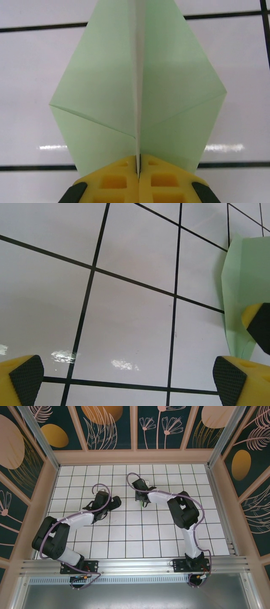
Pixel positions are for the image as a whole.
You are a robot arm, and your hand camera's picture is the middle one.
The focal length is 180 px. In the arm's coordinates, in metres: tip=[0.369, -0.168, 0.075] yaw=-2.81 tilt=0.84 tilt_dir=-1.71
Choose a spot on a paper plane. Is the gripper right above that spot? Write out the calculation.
Paper plane: pixel (247, 266)
Going straight down, the gripper lands at: (92, 357)
Error right in the image ≈ 0.236 m
Error up in the image ≈ 0.129 m
Image right, in the arm's axes = (cos(yaw), sin(yaw)) = (cos(-2.81), sin(-2.81)) = (-0.946, -0.326)
Image up, in the arm's axes = (-sin(yaw), cos(yaw)) = (0.326, -0.946)
Move = error right × image right + error up × image up = 0.236 × (-0.946, -0.326) + 0.129 × (0.326, -0.946) = (-0.181, -0.199) m
Target = tip + move = (0.369, -0.168) + (-0.181, -0.199) = (0.188, -0.367) m
Length of the move = √((-0.181)² + (-0.199)²) = 0.269 m
Lined up (within 0.02 m)? 0.269 ≥ 0.02, so no
